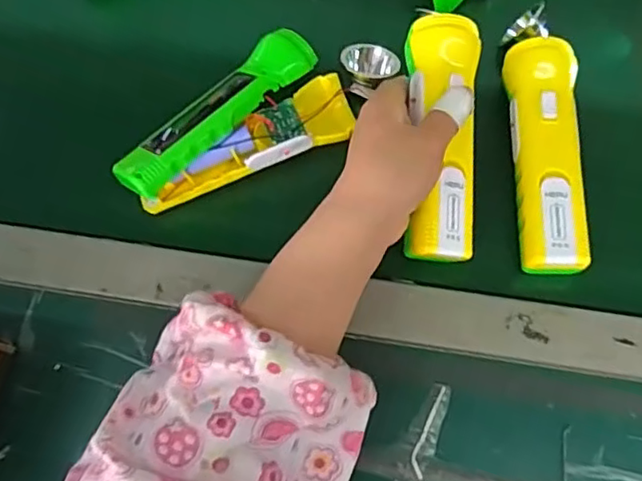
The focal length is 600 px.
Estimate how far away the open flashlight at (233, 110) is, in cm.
42.3
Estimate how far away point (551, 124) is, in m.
0.40
